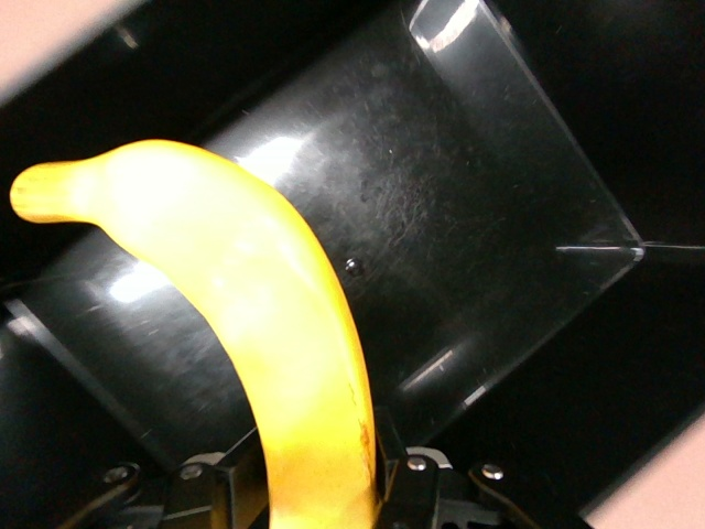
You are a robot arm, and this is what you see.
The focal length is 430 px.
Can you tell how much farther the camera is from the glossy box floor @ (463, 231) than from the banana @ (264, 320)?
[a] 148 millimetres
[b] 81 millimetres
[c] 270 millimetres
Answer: a
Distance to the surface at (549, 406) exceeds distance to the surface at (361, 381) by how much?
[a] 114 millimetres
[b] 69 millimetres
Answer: a
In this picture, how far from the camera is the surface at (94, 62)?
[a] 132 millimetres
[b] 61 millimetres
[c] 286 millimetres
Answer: a
